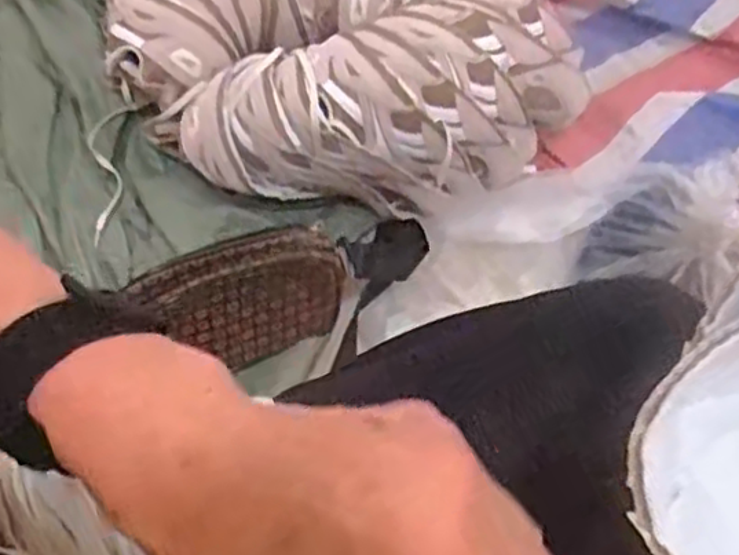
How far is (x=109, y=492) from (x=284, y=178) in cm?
68.7

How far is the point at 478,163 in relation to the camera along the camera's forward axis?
2.912 feet

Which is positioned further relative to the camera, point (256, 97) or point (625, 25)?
point (625, 25)

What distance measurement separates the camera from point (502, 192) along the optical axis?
92.2cm

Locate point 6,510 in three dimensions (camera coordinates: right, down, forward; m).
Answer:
(-0.148, 0.095, 0.332)

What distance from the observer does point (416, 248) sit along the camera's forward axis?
0.864 meters

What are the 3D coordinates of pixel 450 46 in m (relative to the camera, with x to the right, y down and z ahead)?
(0.081, -0.232, 0.835)

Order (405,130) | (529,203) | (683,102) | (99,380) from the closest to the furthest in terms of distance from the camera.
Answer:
(99,380), (405,130), (529,203), (683,102)

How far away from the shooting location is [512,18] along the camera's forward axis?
2.880 ft

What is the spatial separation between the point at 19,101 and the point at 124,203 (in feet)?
0.707

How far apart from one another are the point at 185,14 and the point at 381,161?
0.272m

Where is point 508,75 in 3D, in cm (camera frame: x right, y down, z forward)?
(14.5, -21.2, 87.5)

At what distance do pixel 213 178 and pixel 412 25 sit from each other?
278 mm

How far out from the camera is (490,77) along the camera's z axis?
2.838ft

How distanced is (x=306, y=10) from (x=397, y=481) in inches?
33.19

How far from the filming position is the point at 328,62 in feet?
2.809

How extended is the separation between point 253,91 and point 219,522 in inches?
27.51

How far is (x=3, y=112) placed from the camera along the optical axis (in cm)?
103.9

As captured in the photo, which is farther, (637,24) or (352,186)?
(637,24)

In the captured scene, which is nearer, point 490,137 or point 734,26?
point 490,137

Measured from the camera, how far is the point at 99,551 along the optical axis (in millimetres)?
305

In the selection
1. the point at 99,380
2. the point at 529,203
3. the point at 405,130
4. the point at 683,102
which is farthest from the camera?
the point at 683,102

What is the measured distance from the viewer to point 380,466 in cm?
21.0
